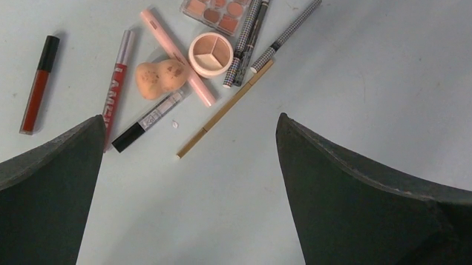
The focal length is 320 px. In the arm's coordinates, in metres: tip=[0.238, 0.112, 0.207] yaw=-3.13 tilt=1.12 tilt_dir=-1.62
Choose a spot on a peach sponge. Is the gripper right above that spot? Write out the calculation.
Peach sponge: pixel (161, 77)
Spot straight below the gripper: (164, 144)
Error right in the image ≈ -0.007 m
Error up in the image ≈ 0.064 m
Image right, in the arm's axes = (cos(yaw), sin(yaw)) = (cos(-3.13), sin(-3.13)) = (-1.000, -0.012)
Image up, in the arm's axes = (-sin(yaw), cos(yaw)) = (0.012, -1.000)
Move = error right × image right + error up × image up = -0.007 × (-1.000, -0.012) + 0.064 × (0.012, -1.000) = (0.008, -0.064) m
Goal = tip + move = (0.238, 0.112) + (0.008, -0.064) = (0.246, 0.048) m
Length of the move = √(0.008² + (-0.064)²) = 0.064 m
Lined up (within 0.02 m)? 0.064 ≥ 0.02, so no
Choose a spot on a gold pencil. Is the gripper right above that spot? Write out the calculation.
Gold pencil: pixel (224, 108)
Spot straight below the gripper: (164, 144)
Error right in the image ≈ 0.064 m
Error up in the image ≈ 0.040 m
Image right, in the arm's axes = (cos(yaw), sin(yaw)) = (cos(-3.13), sin(-3.13)) = (-1.000, -0.012)
Image up, in the arm's axes = (-sin(yaw), cos(yaw)) = (0.012, -1.000)
Move = error right × image right + error up × image up = 0.064 × (-1.000, -0.012) + 0.040 × (0.012, -1.000) = (-0.064, -0.041) m
Goal = tip + move = (0.238, 0.112) + (-0.064, -0.041) = (0.174, 0.071) m
Length of the move = √((-0.064)² + (-0.041)²) = 0.076 m
Lined up (within 0.02 m)? 0.076 ≥ 0.02, so no
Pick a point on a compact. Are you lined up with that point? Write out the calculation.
Compact: pixel (211, 54)
Spot straight below the gripper: (164, 144)
Error right in the image ≈ 0.047 m
Error up in the image ≈ 0.098 m
Image right, in the arm's axes = (cos(yaw), sin(yaw)) = (cos(-3.13), sin(-3.13)) = (-1.000, -0.012)
Image up, in the arm's axes = (-sin(yaw), cos(yaw)) = (0.012, -1.000)
Move = error right × image right + error up × image up = 0.047 × (-1.000, -0.012) + 0.098 × (0.012, -1.000) = (-0.046, -0.099) m
Goal = tip + move = (0.238, 0.112) + (-0.046, -0.099) = (0.192, 0.013) m
Length of the move = √((-0.046)² + (-0.099)²) = 0.109 m
Lined up (within 0.02 m)? 0.109 ≥ 0.02, so no
